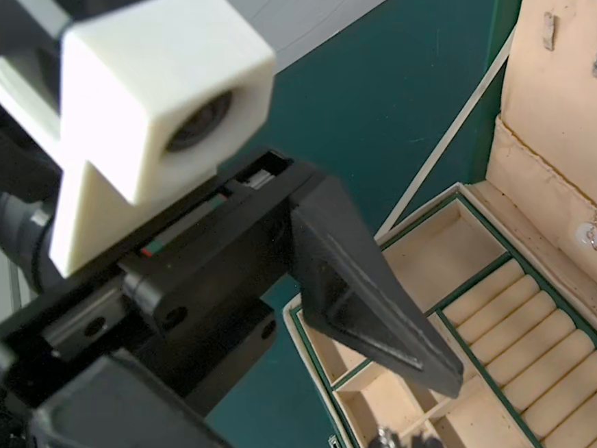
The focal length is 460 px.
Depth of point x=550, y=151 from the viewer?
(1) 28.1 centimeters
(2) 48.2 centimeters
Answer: 1
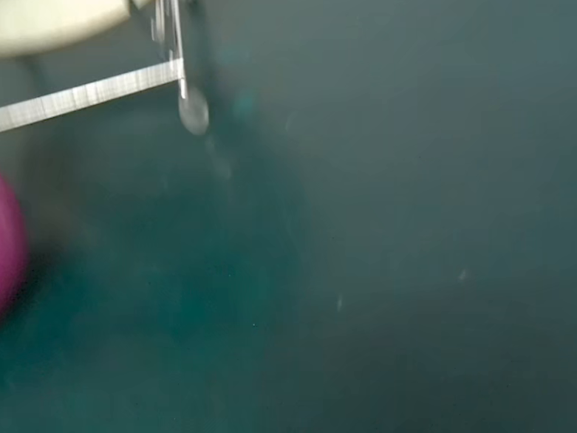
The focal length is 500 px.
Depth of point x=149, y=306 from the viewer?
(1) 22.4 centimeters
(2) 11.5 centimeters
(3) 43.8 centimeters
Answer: 1
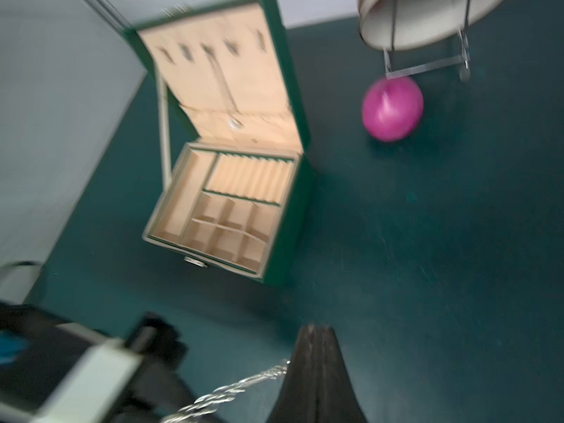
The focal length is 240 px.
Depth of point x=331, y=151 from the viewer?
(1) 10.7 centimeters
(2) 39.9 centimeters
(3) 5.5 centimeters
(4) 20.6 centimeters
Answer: 2
